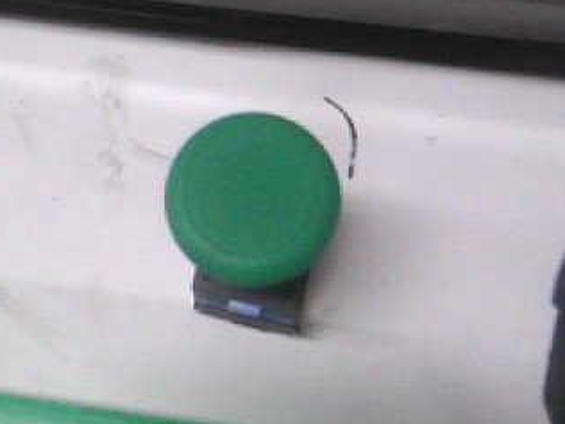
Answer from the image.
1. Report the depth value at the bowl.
can't see any bowl
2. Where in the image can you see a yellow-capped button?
not found
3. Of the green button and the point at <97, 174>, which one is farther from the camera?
the point at <97, 174>
